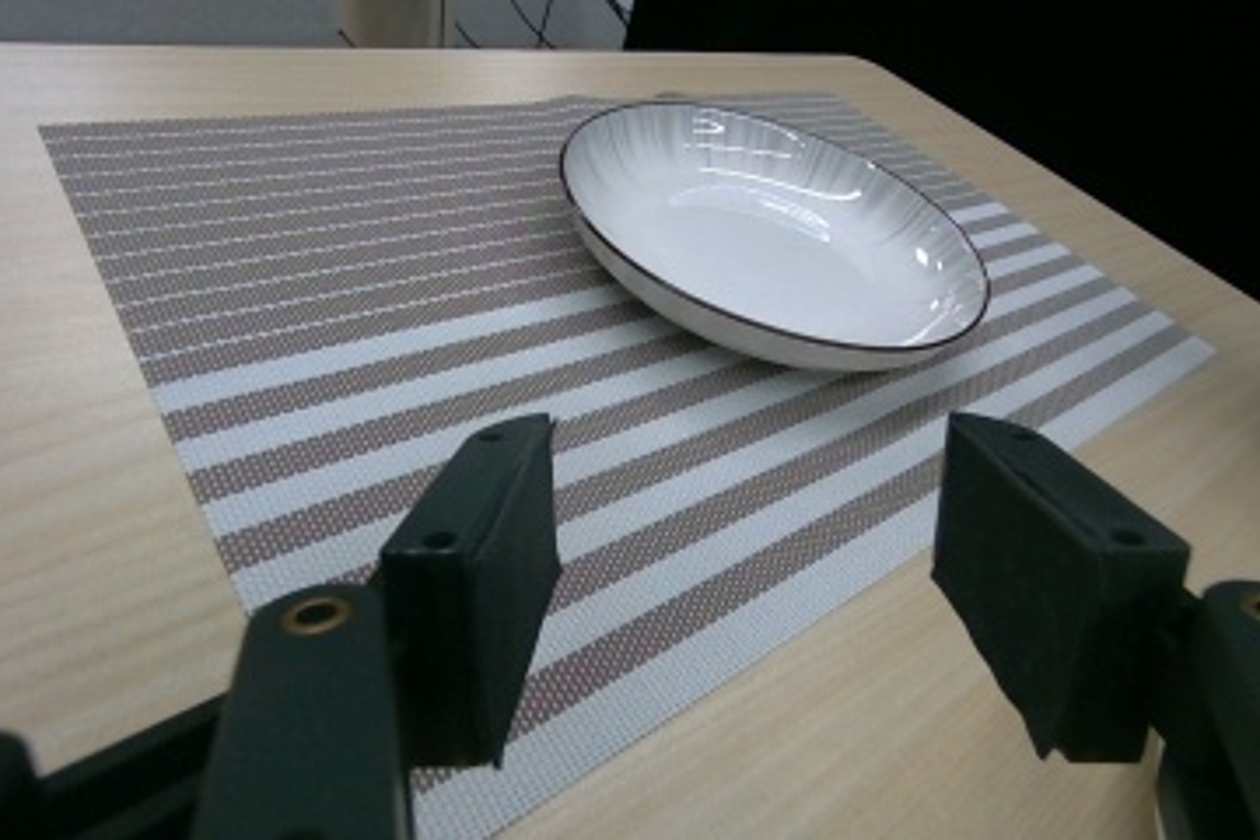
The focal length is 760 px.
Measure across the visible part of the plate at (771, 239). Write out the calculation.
Physical size ≈ 17.5 cm
Edge pixels: (562, 171), (980, 311)
Apparent size = sqrt((980 - 562)^2 + (311 - 171)^2) = 441 px
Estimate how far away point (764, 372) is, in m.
0.286
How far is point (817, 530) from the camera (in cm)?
23.5
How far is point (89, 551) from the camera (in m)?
0.173
